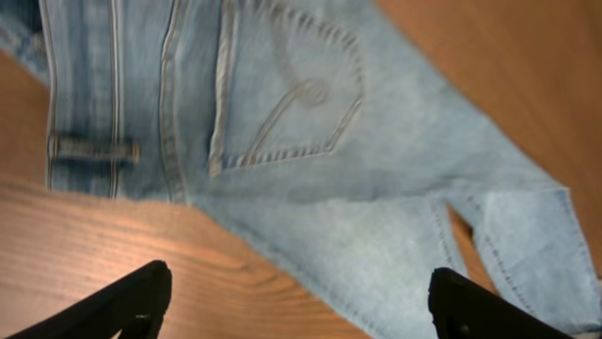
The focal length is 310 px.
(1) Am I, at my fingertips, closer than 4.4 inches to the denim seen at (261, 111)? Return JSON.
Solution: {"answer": false}
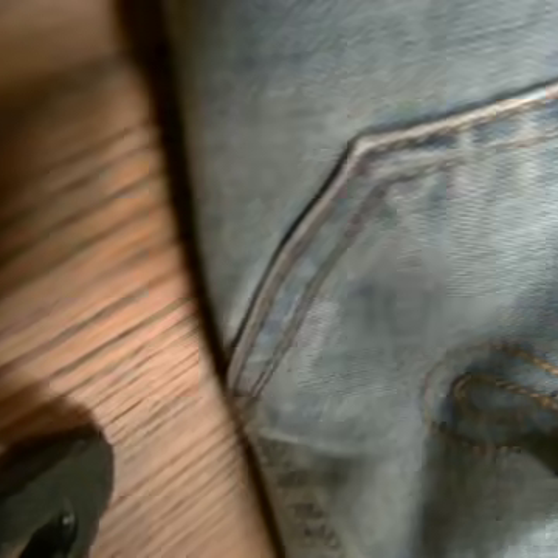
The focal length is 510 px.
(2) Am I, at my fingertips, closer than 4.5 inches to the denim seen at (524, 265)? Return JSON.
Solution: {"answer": true}
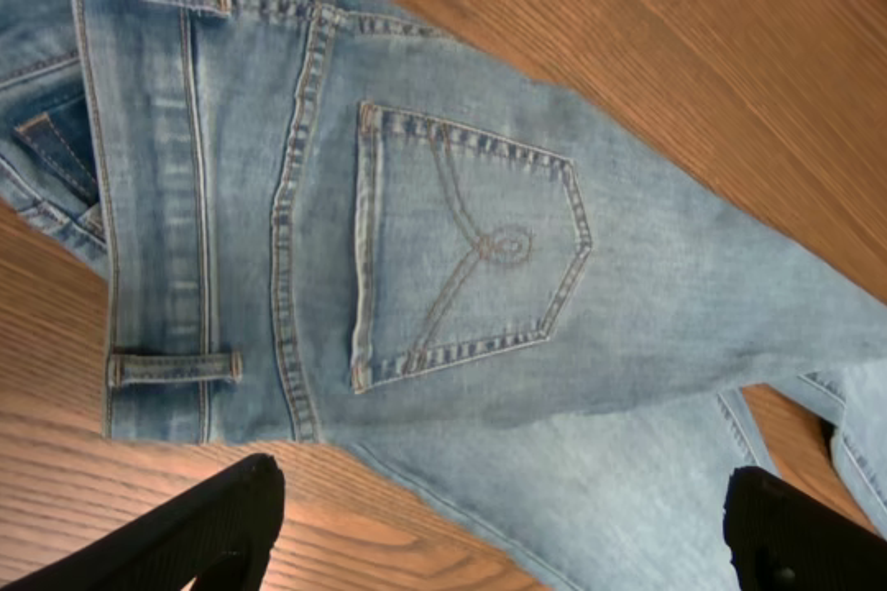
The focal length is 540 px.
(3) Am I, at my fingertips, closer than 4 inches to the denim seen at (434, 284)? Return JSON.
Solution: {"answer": false}
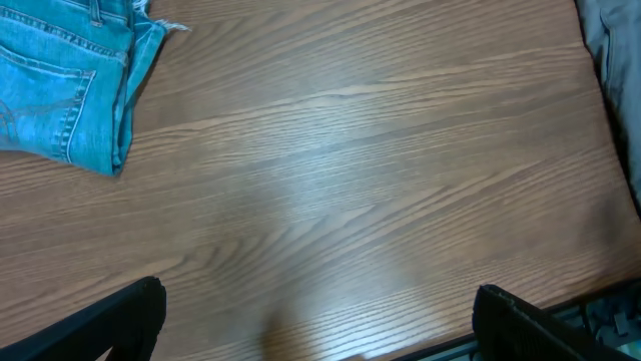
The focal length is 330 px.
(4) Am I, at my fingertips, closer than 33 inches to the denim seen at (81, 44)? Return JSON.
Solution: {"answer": true}
